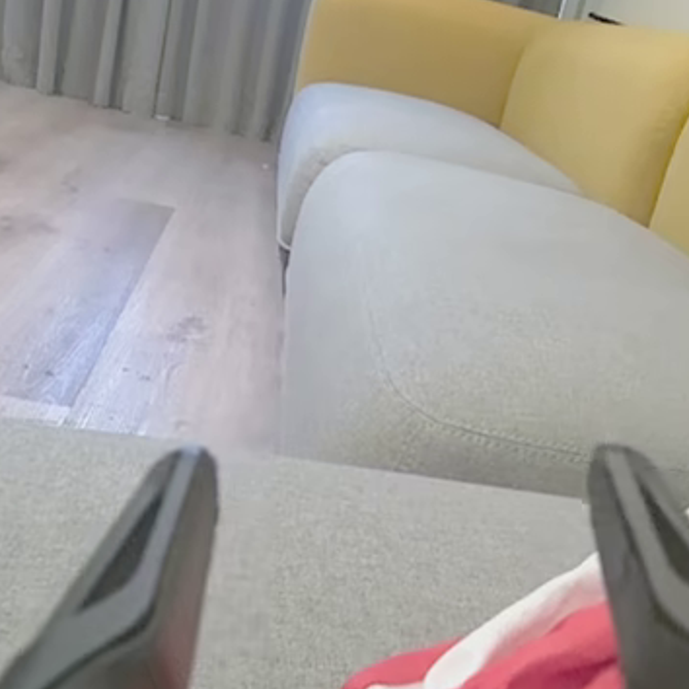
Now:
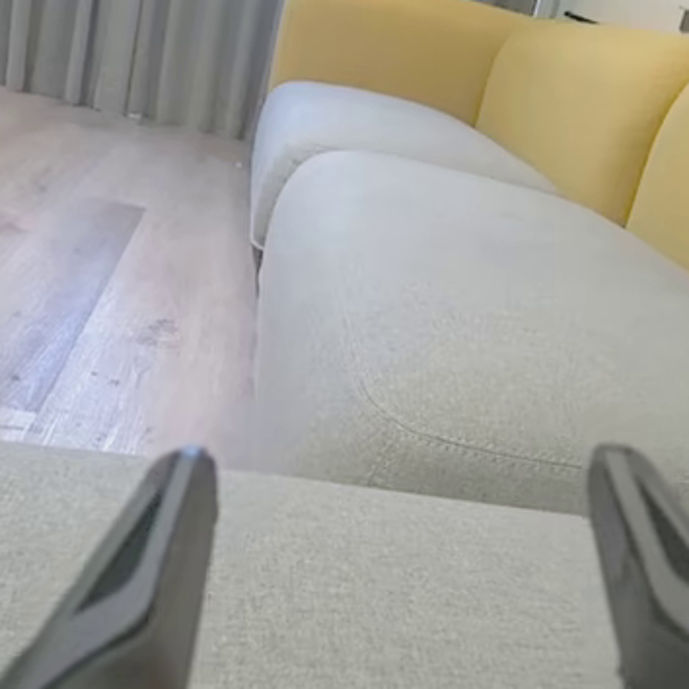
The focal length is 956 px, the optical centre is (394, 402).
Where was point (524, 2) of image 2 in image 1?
[549, 3]
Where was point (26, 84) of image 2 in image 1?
[56, 87]
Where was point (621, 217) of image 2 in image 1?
[644, 216]
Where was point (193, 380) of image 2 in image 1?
[222, 376]
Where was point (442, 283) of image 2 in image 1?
[467, 279]
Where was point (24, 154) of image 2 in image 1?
[54, 155]
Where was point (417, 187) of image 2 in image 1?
[442, 187]
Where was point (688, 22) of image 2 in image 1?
out of view
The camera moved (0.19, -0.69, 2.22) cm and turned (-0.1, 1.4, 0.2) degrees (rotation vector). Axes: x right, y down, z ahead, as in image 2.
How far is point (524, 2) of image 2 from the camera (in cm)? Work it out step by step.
Match in image 1: (549, 3)
Lens distortion: small
With the camera's turn undone = (549, 3) rotated by (0.1, -1.4, -0.2) degrees = (524, 2)
Parallax in x = 524 - 524 = 0 px, too small to triangulate
Depth ≈ 351.1 cm
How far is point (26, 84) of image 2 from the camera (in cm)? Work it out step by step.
Match in image 1: (56, 87)
Lens distortion: small
With the camera's turn undone = (56, 87) rotated by (0.1, -1.4, -0.2) degrees = (28, 84)
Parallax in x = 28 - 26 = 2 px, too small to triangulate
Depth ≈ 337.9 cm
